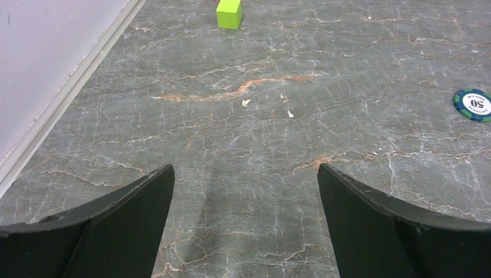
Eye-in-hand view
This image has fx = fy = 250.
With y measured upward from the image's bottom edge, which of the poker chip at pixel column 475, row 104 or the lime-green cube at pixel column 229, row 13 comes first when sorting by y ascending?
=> the poker chip
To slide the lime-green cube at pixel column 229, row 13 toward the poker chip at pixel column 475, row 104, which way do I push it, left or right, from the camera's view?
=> right
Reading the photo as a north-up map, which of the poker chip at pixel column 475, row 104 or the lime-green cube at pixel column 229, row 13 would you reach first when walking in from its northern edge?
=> the lime-green cube
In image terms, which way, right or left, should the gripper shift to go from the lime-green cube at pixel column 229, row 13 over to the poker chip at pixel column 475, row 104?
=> right
